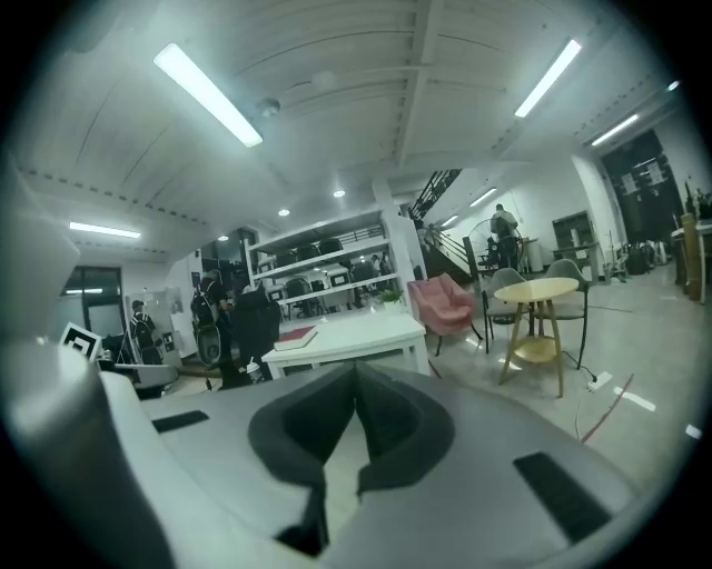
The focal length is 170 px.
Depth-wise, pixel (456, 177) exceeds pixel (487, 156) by 5 ft.
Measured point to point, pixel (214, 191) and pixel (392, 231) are 10 ft apart.
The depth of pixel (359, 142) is 7 ft.
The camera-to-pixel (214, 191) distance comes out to 7 ft.
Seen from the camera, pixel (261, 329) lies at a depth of 6 ft.
